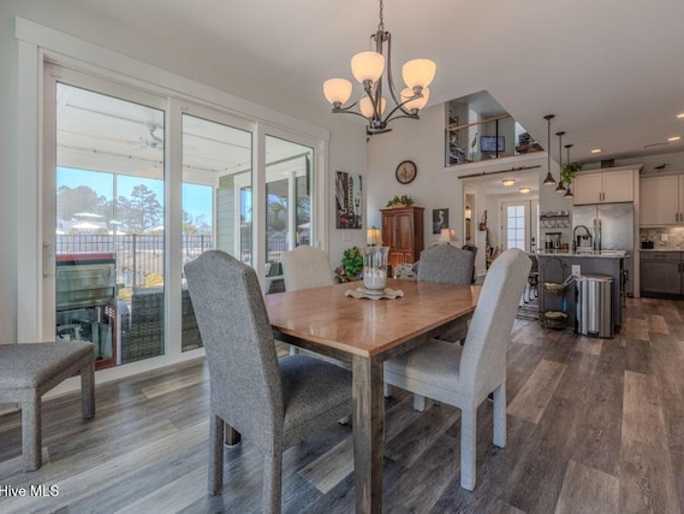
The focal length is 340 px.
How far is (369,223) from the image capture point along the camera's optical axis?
28.4 ft

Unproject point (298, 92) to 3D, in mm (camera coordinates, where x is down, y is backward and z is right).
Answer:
(-1792, -3673, -477)

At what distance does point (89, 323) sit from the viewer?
2530 millimetres

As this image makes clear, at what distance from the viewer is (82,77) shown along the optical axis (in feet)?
7.74

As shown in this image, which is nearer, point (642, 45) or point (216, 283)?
point (216, 283)

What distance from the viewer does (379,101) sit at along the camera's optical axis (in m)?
2.30

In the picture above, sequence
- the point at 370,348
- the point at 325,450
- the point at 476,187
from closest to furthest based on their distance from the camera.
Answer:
the point at 370,348 → the point at 325,450 → the point at 476,187

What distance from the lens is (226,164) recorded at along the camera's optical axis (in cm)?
336

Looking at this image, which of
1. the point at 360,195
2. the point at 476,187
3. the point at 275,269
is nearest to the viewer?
the point at 275,269

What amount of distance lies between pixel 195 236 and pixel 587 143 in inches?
234

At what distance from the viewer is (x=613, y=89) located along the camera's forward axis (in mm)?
3477

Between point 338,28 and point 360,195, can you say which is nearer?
point 338,28

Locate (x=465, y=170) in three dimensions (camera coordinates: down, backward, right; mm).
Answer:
(-1843, -7302, 2626)

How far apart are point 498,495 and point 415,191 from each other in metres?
7.07

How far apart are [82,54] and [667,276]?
8.56 meters

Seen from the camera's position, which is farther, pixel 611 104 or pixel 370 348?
pixel 611 104

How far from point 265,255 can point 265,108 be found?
151 centimetres

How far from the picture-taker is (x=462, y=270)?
2.81 metres

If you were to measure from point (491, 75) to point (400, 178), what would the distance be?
4.97 metres

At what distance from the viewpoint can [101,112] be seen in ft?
8.35

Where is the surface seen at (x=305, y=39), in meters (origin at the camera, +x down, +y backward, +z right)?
(-1.73, -2.69, -0.29)

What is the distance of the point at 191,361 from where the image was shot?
9.73 ft

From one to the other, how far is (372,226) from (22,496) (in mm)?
7669
